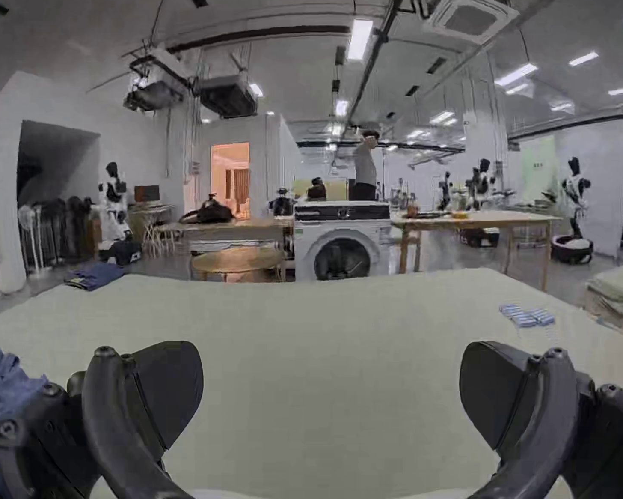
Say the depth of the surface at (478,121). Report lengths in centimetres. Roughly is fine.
480
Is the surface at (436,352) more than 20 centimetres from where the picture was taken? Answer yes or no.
Yes.
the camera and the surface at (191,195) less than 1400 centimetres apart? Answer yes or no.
Yes.
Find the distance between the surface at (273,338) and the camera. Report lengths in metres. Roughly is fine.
0.56
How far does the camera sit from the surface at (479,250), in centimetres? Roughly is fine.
358
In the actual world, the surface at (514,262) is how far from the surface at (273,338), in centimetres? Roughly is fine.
363
